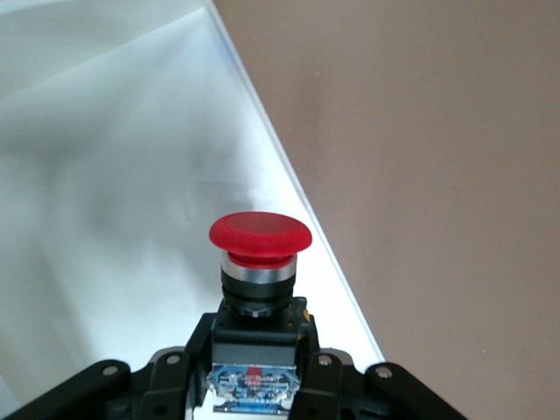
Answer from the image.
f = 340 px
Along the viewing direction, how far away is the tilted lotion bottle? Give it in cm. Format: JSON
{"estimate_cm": null}
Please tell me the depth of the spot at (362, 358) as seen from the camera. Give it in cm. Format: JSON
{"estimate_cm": 37.1}
